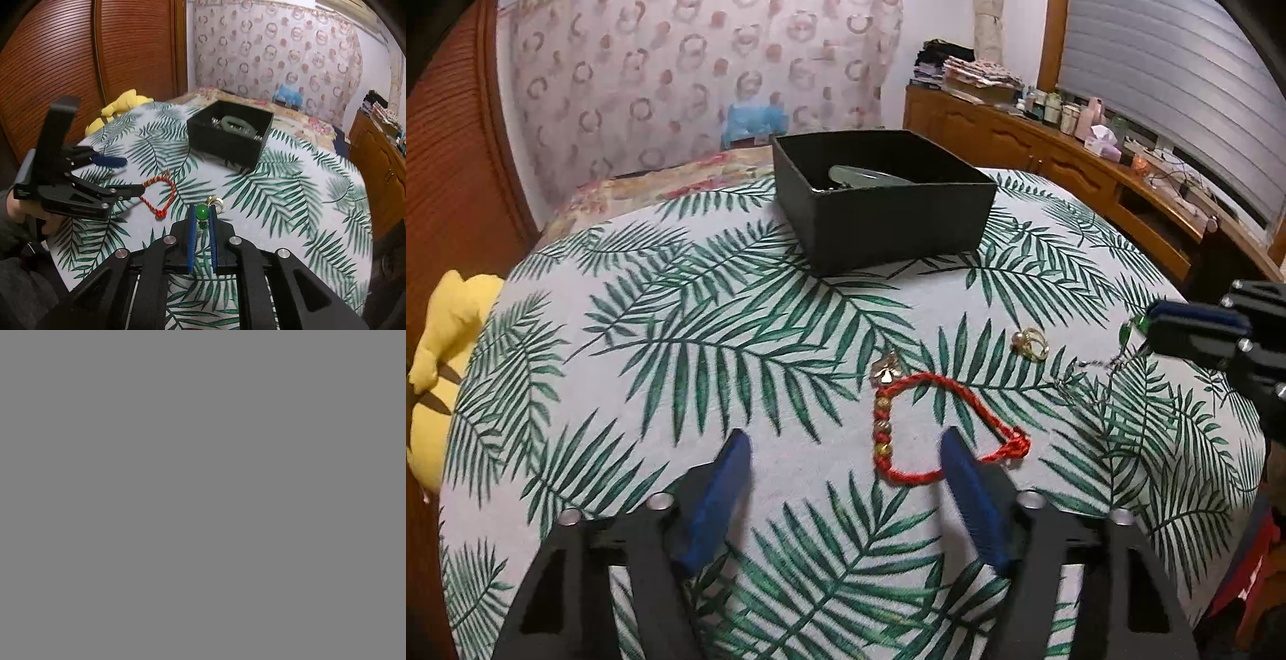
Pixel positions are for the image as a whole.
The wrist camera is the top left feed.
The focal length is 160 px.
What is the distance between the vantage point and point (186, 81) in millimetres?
2137

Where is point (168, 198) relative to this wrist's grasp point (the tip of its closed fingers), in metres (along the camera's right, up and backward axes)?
(-0.048, 0.000, -0.080)

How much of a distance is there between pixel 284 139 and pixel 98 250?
1.286 feet

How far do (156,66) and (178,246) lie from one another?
52.09 inches

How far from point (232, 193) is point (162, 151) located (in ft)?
0.502

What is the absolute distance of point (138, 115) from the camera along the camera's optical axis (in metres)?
0.415

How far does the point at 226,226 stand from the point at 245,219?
0.331 feet

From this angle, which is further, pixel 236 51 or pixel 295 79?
pixel 236 51

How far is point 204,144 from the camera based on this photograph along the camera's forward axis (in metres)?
0.264

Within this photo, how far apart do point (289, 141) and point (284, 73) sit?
5.995 ft

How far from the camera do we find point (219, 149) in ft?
0.830

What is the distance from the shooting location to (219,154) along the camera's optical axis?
10.27 inches

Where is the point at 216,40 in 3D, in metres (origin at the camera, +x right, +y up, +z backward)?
(0.188, 1.776, -1.553)

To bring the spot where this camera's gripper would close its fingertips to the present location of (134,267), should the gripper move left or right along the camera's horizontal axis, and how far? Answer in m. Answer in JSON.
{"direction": "left", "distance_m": 0.035}

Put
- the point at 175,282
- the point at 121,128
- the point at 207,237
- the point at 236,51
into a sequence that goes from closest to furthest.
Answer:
the point at 175,282
the point at 207,237
the point at 121,128
the point at 236,51

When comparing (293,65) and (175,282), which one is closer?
(175,282)

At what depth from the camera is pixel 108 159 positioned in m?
0.213

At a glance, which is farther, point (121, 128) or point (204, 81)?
point (204, 81)

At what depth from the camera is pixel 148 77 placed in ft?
3.289

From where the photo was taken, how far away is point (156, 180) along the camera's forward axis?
0.232 metres

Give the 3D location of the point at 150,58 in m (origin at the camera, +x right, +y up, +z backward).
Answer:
(-0.391, 0.862, -0.923)

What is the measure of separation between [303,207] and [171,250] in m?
0.199

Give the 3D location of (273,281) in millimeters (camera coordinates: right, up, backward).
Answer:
(35, -54, -57)

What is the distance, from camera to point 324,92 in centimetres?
128.2

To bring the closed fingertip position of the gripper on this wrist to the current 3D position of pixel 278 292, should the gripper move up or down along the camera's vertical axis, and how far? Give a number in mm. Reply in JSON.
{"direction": "down", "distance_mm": 18}

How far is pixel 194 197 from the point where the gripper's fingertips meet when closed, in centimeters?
8.2

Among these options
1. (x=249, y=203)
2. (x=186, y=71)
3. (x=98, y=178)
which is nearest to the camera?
(x=249, y=203)
